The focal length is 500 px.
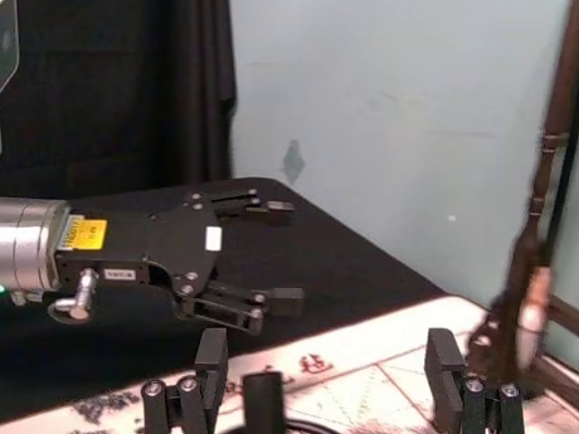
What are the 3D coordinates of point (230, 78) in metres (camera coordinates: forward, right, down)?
(0.938, -0.111, -0.265)

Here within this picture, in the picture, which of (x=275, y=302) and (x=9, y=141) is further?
(x=9, y=141)

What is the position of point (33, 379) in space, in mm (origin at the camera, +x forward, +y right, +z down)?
(394, -197, 125)

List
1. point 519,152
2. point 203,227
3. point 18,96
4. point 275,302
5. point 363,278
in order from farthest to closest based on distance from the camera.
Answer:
point 18,96, point 363,278, point 519,152, point 203,227, point 275,302

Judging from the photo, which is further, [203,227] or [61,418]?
[61,418]

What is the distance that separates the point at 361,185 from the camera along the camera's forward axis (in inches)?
25.67

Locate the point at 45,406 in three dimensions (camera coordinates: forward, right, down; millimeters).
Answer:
(368, -175, 137)

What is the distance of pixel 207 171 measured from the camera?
0.978m

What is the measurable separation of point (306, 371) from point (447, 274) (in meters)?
0.213

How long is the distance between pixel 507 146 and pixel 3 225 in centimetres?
39.9

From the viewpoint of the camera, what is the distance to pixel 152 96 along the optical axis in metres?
0.919

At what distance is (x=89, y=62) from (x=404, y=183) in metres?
0.583

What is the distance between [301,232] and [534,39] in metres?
0.365

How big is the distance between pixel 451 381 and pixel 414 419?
0.793 feet

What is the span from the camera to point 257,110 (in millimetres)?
888

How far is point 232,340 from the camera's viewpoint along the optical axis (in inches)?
17.47

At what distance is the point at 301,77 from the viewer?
734 millimetres

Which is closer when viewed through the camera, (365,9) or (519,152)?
(519,152)

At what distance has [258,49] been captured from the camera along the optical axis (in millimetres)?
838

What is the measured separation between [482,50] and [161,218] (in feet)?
1.073

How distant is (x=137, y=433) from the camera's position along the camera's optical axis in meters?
0.347

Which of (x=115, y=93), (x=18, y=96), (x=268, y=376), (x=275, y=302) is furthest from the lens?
(x=115, y=93)

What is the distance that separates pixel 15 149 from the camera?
0.814m
